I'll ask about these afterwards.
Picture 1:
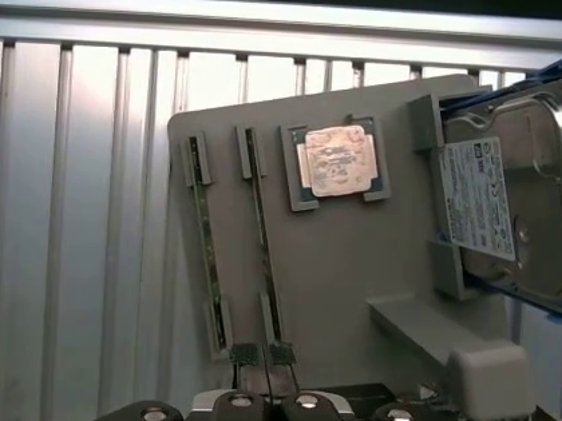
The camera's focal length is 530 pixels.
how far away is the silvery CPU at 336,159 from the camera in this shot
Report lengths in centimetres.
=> 34.1 cm
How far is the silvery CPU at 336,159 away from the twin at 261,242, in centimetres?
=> 7.2 cm
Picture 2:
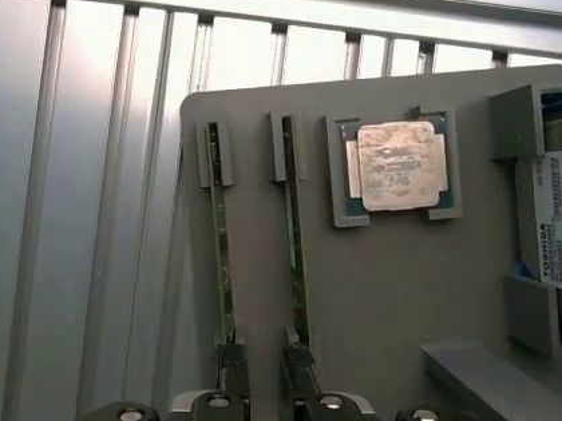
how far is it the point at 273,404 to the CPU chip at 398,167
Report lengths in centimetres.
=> 13.6 cm
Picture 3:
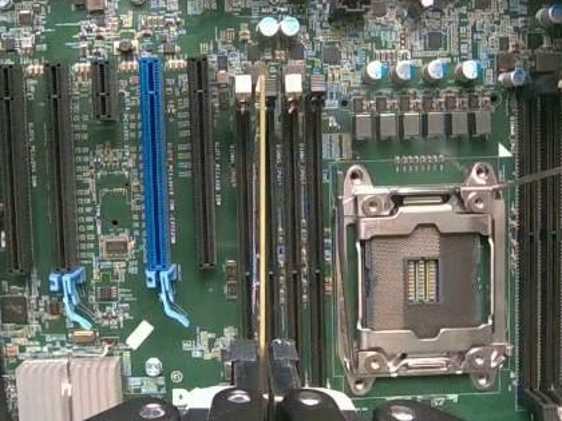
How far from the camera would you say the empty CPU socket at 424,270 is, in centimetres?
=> 24.5 cm
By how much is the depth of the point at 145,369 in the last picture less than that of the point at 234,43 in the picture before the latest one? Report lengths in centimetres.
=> 3.9 cm
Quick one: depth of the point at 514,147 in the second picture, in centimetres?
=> 26.6 cm
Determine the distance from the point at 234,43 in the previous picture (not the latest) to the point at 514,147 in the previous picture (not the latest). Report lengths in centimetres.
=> 14.9 cm
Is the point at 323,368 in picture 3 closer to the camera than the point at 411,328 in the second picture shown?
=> Yes
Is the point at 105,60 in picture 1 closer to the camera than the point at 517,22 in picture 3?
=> No
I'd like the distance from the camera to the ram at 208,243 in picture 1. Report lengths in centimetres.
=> 33.5 cm
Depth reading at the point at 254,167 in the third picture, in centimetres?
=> 23.0 cm
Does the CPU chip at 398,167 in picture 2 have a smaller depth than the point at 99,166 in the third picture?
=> No
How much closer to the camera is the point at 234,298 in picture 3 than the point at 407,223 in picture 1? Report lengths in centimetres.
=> 12.4 cm
